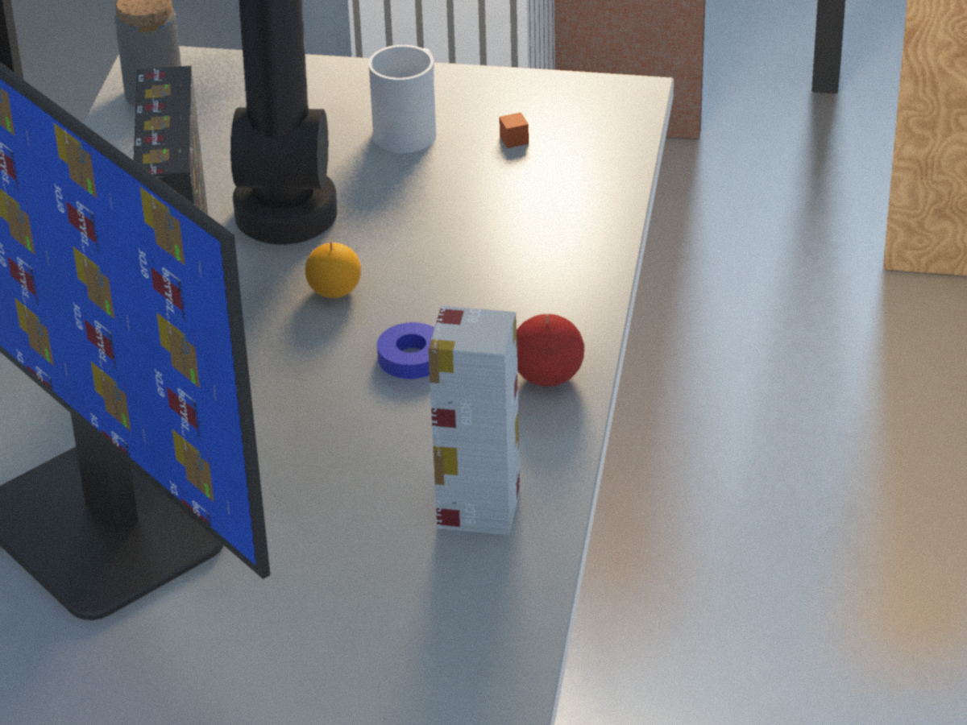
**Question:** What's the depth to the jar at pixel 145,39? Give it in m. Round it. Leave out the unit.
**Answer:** 3.0

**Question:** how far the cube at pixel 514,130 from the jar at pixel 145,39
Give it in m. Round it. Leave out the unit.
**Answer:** 0.4

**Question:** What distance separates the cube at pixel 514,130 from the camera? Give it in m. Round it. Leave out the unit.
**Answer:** 2.9

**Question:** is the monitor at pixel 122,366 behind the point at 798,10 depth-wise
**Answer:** no

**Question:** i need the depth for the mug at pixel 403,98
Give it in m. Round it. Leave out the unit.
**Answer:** 2.9

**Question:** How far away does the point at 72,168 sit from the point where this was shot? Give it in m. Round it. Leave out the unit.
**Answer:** 2.1

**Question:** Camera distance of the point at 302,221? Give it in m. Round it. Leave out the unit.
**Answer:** 2.8

